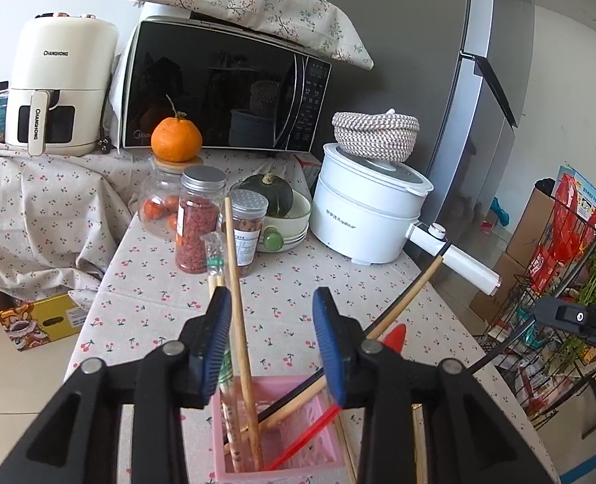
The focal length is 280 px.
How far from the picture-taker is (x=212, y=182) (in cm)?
32.1

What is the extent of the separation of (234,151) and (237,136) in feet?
0.241

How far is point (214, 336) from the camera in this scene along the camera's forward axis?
3.29 inches

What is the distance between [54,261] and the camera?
0.409m

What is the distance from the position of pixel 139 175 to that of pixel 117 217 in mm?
98

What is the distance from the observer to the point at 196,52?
388 mm

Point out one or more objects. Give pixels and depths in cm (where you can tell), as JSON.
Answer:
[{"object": "orange", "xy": [176, 140], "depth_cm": 36.5}, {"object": "white bowl", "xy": [290, 219], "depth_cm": 44.2}, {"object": "small slotted holder", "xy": [284, 461]}, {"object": "cherry-print worktop", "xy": [175, 303], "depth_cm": 32.5}, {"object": "red spoon", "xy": [394, 339]}]

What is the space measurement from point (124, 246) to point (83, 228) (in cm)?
16.1

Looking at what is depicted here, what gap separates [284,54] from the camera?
0.488 meters

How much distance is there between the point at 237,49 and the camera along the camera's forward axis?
428mm

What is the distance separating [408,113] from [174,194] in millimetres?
594

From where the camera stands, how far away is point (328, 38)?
49.5 centimetres

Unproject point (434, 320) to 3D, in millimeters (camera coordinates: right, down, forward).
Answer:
(242, 140, 436)

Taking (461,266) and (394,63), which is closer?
(461,266)

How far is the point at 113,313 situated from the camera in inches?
10.72

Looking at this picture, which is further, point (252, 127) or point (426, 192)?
point (252, 127)

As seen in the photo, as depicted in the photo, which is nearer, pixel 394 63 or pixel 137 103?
pixel 137 103

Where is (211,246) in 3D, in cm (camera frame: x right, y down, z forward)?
(-5.1, 0.3, 15.7)
